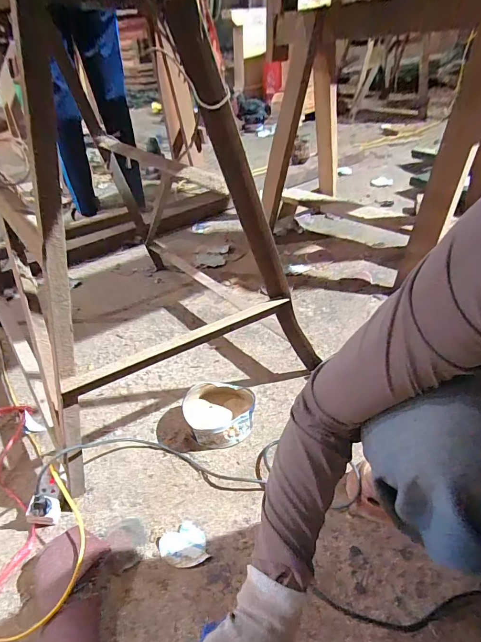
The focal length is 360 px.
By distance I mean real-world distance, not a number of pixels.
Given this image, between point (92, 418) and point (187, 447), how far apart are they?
0.251m

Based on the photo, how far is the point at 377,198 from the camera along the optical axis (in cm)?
188.2

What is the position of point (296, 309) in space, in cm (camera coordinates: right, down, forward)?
(16.7, -0.7, 113.8)

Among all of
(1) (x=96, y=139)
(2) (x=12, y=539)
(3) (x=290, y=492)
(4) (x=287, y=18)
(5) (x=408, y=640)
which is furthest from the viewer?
(4) (x=287, y=18)

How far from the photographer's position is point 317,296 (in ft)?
3.863

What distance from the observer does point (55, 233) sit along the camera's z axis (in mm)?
483

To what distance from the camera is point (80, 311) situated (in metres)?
1.145

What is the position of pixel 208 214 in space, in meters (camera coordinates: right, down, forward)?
(-0.155, -0.432, 1.808)

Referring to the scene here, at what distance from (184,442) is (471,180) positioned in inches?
40.64

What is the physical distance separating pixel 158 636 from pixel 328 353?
71.9 cm

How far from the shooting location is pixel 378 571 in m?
0.478

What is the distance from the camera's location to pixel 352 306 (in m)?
1.123

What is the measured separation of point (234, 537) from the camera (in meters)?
0.528

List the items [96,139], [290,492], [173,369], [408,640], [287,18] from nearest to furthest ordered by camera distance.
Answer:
[290,492]
[408,640]
[173,369]
[96,139]
[287,18]

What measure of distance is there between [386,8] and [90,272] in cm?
119.0

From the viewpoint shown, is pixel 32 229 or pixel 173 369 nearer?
pixel 32 229

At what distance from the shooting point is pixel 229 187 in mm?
634

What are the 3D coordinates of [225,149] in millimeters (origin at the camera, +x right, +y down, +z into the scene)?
(-25, -226, 596)

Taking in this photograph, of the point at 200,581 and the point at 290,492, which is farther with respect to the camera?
the point at 200,581

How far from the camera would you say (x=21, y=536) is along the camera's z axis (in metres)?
0.532

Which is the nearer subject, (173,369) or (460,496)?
(460,496)

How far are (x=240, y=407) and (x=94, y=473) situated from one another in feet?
1.109

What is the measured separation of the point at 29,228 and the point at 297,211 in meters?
1.311
